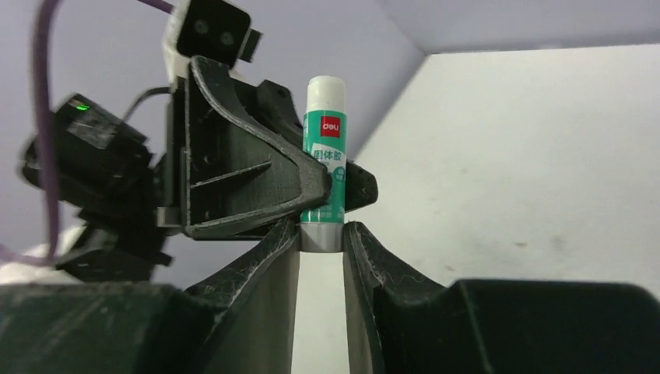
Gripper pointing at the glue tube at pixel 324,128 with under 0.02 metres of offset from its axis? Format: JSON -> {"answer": false}
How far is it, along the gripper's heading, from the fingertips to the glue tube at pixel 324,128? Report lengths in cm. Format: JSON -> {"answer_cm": 2.5}
